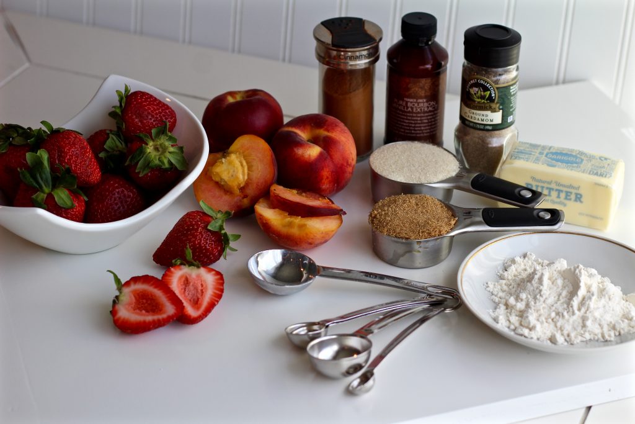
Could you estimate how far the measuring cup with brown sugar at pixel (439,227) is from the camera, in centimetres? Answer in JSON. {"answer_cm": 70.3}
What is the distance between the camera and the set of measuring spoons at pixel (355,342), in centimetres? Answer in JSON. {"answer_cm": 63.7}
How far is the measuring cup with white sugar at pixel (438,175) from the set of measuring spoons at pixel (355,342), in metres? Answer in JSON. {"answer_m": 0.178}
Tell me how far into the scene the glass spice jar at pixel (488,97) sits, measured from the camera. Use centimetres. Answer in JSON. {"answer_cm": 76.4}
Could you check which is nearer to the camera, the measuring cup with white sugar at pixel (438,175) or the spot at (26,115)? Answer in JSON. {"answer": "measuring cup with white sugar at pixel (438,175)"}
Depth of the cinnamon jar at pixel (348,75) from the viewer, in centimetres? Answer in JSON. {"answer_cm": 81.3}
